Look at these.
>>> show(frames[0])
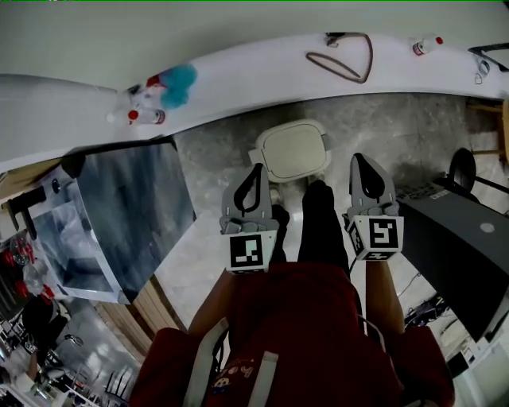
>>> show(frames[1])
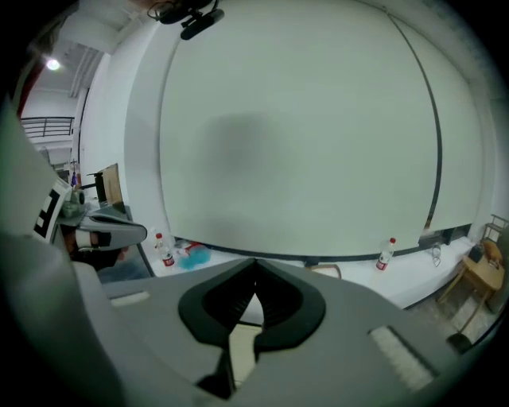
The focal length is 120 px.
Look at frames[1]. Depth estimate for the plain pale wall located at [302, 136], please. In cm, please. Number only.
42.2
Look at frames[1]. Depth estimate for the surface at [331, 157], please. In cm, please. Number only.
41.9
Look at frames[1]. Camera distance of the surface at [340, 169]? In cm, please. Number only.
42.1
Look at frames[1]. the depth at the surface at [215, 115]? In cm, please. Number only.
46.3
